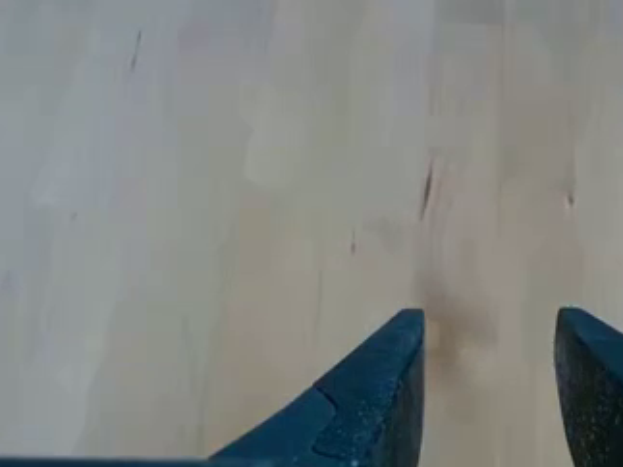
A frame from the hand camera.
In the real scene, point (6, 114) and point (242, 14) are separated by 13.1 centimeters, point to point.
In camera coordinates, point (488, 232) has a depth of 33.8 centimeters.
The distance between the camera and point (242, 14) comes out to 36.8 centimeters.
Point (386, 442) sits 6.7 centimeters from the camera.
The range from the camera to point (434, 330) is 31.6 centimeters.
